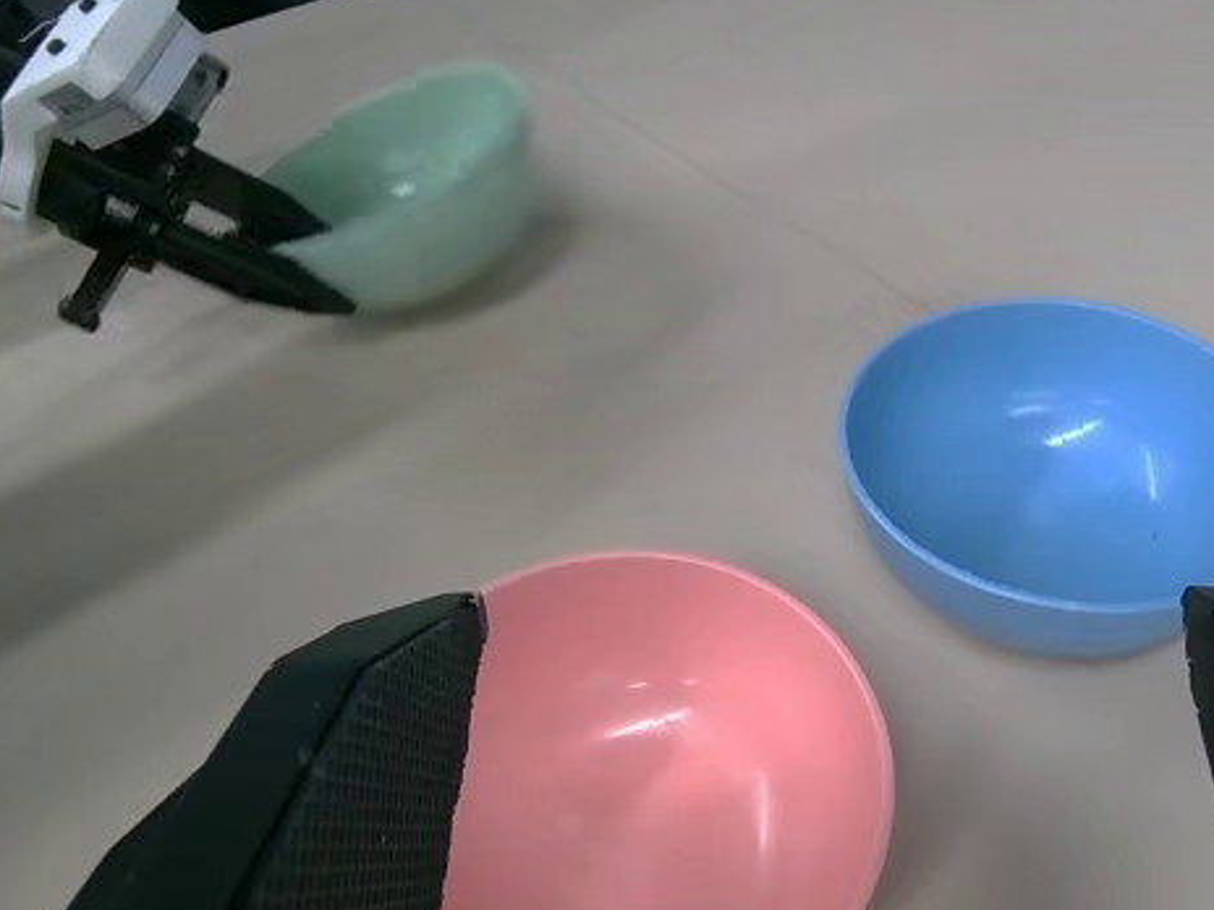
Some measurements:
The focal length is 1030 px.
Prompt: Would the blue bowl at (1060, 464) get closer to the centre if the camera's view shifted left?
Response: no

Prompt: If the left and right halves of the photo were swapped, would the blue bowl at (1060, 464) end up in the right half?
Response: no

